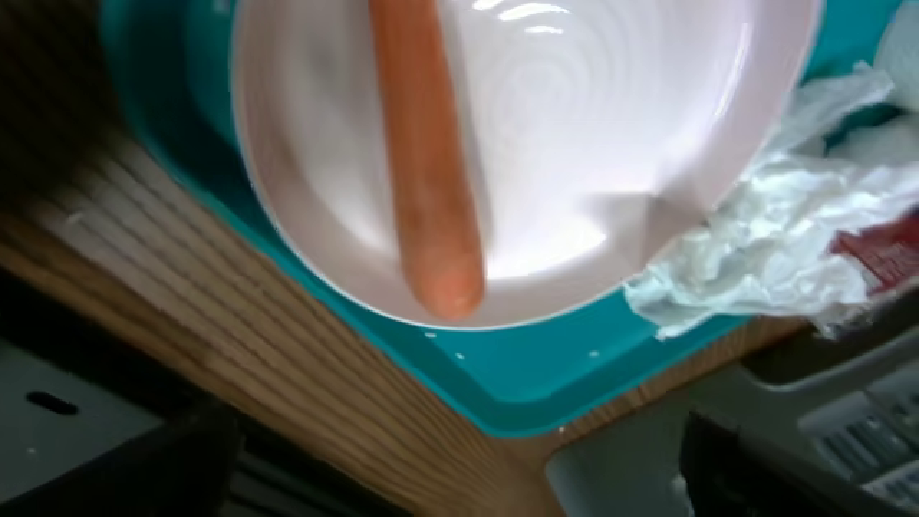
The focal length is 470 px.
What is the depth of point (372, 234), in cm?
17.7
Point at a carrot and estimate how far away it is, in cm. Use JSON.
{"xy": [432, 196], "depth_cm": 14.2}
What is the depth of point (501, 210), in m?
0.189
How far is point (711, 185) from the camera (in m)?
0.189
